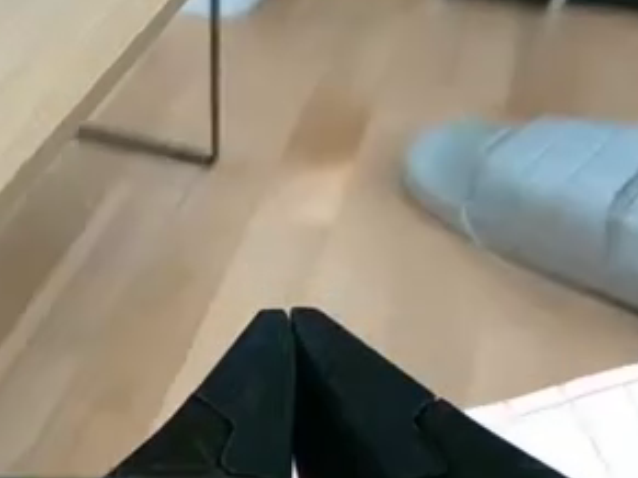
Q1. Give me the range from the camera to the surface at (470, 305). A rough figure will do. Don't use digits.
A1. forty-one centimetres

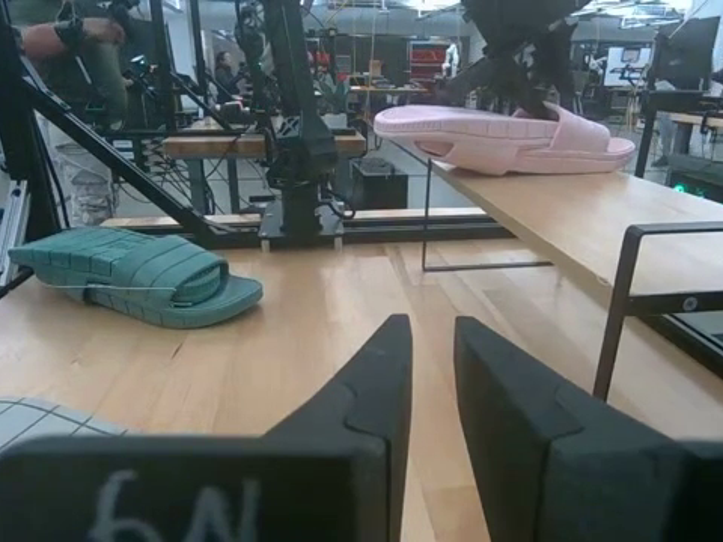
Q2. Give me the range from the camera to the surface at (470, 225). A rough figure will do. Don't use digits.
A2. seventy-nine centimetres

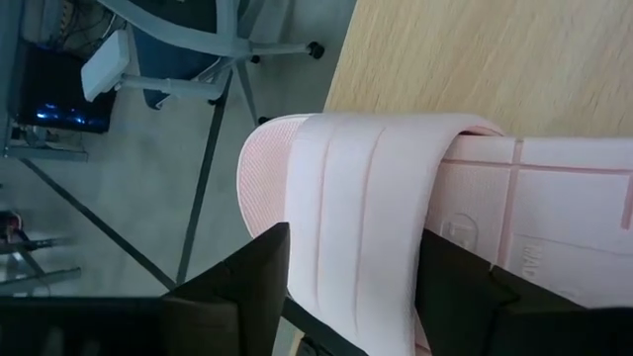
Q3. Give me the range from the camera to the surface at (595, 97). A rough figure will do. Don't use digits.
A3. twelve centimetres

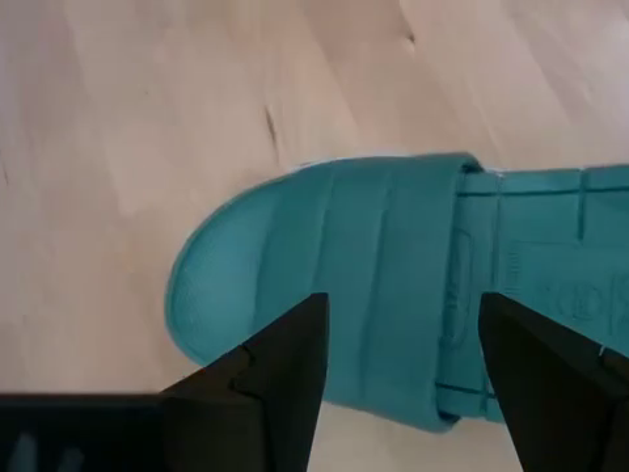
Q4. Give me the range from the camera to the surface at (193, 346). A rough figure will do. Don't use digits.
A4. nineteen centimetres

